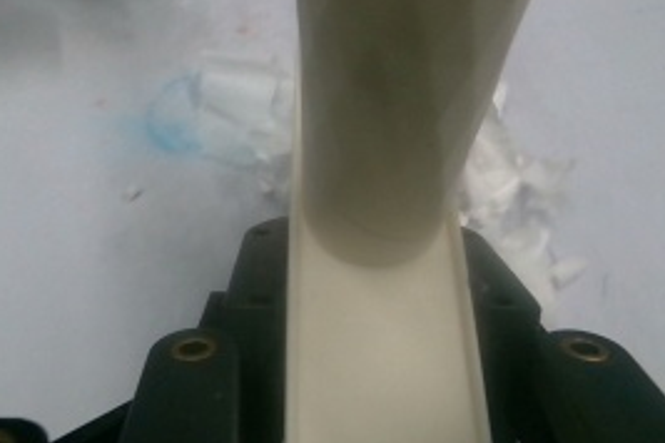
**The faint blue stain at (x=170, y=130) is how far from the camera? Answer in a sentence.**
The faint blue stain at (x=170, y=130) is at a depth of 203 mm.

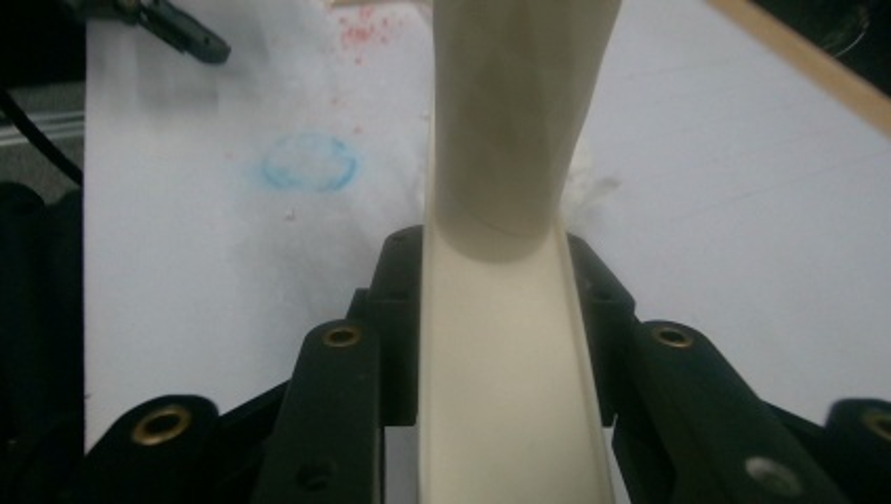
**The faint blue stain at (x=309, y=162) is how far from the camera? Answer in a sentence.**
The faint blue stain at (x=309, y=162) is at a depth of 245 mm.

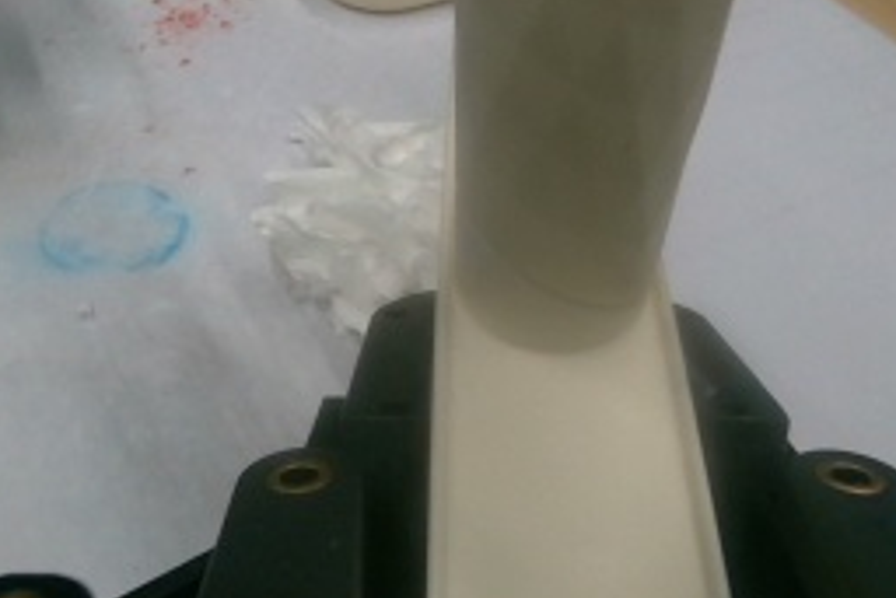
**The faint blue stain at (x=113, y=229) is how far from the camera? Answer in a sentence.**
The faint blue stain at (x=113, y=229) is at a depth of 261 mm.

